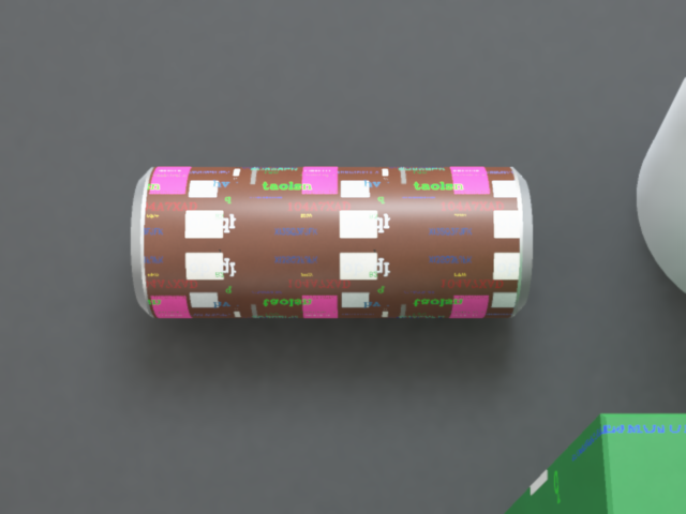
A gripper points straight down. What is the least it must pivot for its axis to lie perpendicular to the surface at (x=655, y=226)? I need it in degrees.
88
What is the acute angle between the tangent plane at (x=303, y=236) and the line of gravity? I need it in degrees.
75
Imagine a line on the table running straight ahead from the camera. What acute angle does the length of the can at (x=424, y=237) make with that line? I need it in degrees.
90
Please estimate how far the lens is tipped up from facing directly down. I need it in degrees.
20
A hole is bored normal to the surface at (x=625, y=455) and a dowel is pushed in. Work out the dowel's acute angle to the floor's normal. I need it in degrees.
0
